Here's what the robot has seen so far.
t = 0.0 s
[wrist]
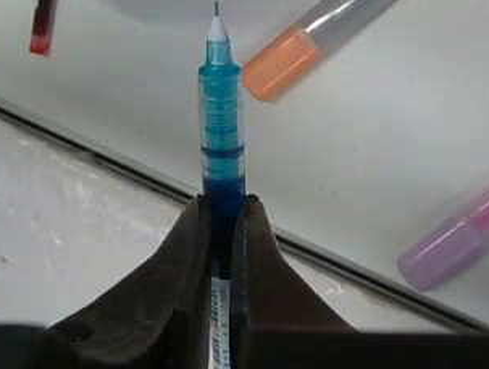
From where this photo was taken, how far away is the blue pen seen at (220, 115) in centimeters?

13.2

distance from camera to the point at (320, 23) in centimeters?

33.7

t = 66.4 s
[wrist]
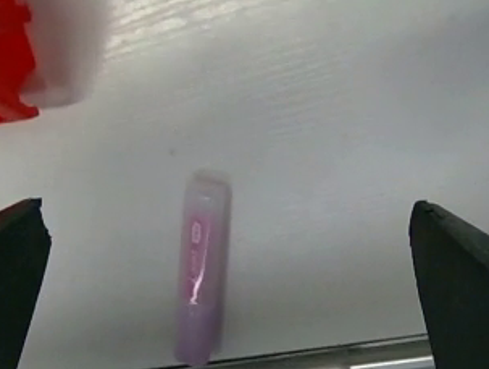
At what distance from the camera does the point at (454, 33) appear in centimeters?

29.0

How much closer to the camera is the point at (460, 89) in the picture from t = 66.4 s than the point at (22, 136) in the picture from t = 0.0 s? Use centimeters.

11.2

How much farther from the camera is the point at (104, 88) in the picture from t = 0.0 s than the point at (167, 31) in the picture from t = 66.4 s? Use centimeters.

5.7

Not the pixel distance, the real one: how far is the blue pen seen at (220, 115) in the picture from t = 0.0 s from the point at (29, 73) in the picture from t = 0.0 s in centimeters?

31.0

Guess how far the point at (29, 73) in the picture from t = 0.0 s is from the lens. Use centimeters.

40.7

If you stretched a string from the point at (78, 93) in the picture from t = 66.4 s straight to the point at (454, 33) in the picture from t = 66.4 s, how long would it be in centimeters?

21.1

